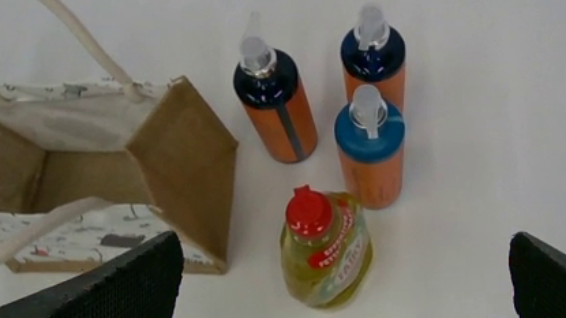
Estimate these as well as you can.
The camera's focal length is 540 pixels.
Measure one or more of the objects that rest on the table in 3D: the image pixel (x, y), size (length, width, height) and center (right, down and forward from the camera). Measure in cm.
bottle with red cap: [326, 247]; [7.5, 4.5, 20.1]; [3.8, 7.9, 41.3] cm
orange bottle: [267, 82]; [5.2, 5.0, 17.6]; [-0.3, -4.5, 48.8] cm

